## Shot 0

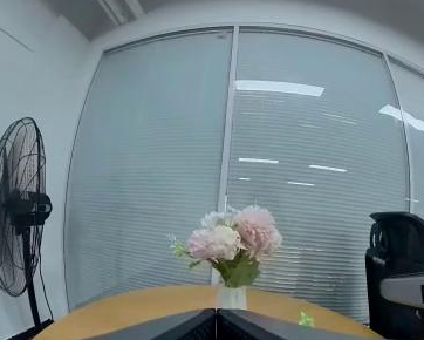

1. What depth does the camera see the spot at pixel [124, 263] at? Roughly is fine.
0.88 metres
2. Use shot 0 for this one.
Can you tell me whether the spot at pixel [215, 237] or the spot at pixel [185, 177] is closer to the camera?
the spot at pixel [215, 237]
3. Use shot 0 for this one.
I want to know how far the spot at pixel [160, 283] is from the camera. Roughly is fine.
0.80 metres
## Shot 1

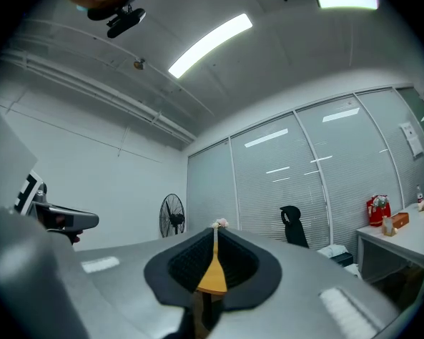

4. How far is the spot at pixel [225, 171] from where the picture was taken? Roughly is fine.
1.78 metres
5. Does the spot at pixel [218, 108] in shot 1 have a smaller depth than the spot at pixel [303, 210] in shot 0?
no
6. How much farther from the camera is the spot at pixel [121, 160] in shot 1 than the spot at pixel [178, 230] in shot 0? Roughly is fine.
0.70 metres
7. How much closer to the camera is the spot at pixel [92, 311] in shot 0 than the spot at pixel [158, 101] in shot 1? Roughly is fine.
1.86 metres
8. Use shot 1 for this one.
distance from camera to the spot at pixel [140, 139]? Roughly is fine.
1.97 metres
